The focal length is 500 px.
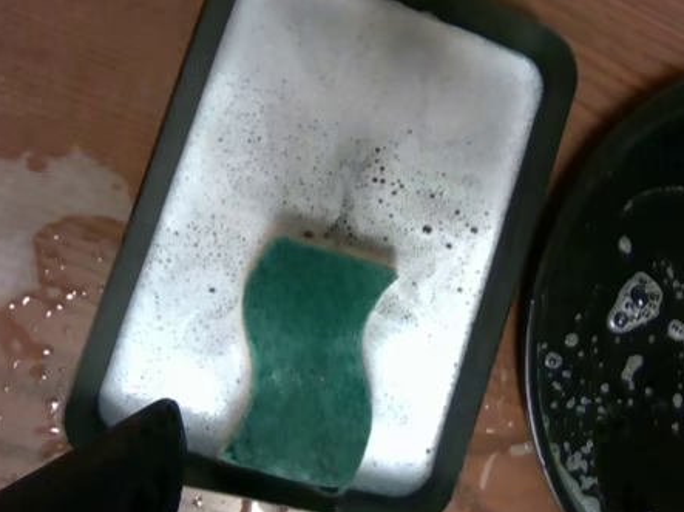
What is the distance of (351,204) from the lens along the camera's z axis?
27.5 cm

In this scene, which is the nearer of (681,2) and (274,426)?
(274,426)

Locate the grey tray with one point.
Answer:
[550,121]

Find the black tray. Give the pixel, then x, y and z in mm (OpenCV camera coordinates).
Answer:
(590, 267), at (153, 7, 295)

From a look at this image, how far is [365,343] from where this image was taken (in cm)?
27.4

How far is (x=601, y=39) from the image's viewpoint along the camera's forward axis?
29.7cm

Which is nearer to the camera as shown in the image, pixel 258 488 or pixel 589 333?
pixel 258 488

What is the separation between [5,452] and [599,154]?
361 mm

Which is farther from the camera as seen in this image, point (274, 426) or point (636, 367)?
point (636, 367)

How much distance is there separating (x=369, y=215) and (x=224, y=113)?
9.2cm

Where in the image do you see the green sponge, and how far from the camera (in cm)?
(311, 358), 25.3 cm

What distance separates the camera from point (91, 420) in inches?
9.76

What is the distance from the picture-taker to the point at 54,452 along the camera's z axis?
267mm

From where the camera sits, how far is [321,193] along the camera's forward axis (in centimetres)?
27.3

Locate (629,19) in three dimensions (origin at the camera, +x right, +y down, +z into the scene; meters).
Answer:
(0.183, -0.151, 0.299)

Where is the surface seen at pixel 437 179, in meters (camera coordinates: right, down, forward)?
(0.055, -0.043, 0.281)

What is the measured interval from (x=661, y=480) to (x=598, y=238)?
0.255 meters

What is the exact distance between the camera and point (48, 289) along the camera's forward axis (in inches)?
10.44

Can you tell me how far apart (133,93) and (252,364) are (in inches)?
6.00

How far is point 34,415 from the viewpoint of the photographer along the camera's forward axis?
0.871 ft
